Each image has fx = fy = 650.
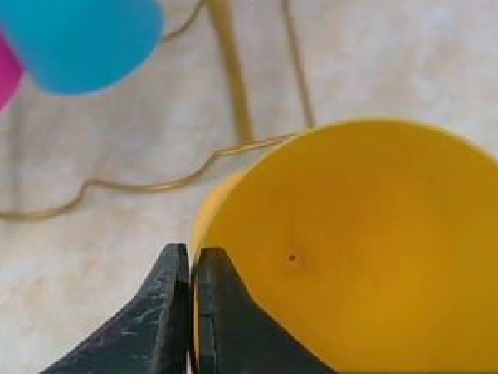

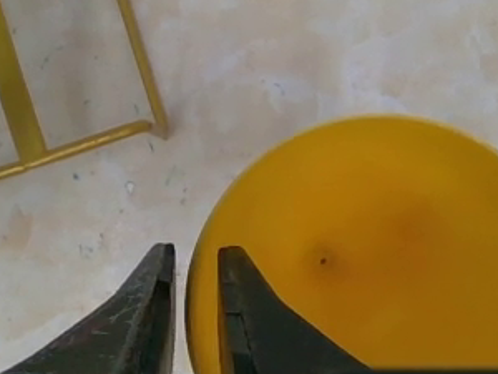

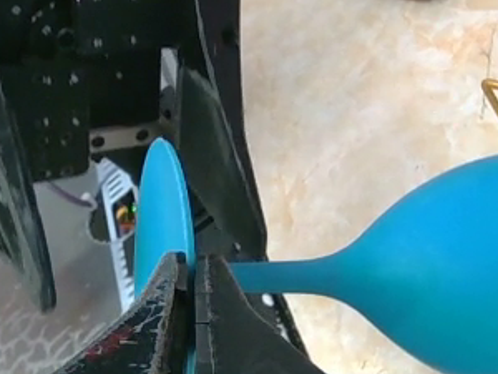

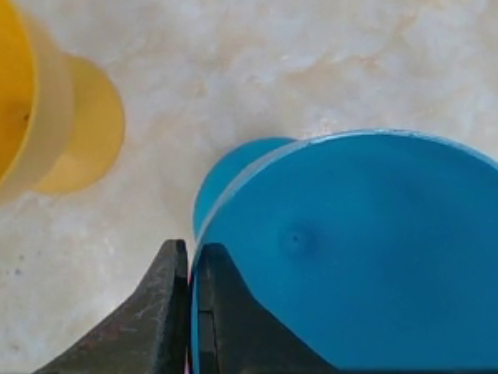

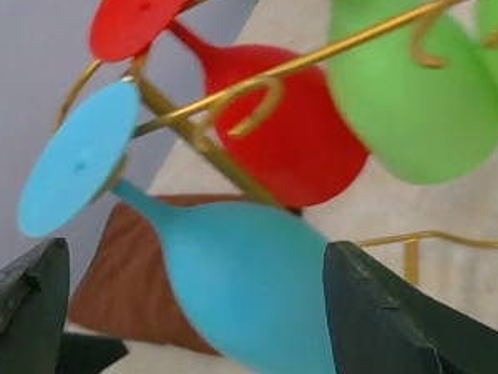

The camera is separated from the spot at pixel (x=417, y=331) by 9.4cm.
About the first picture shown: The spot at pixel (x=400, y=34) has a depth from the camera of 54.6cm.
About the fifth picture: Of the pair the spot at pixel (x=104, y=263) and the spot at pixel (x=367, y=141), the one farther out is the spot at pixel (x=104, y=263).
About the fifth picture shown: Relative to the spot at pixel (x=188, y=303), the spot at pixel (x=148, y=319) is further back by 38.8cm.
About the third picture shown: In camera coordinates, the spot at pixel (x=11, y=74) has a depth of 22.9cm.
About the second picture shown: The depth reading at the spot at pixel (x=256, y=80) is 30.3cm.
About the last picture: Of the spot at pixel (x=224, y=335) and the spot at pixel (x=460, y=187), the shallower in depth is the spot at pixel (x=224, y=335).
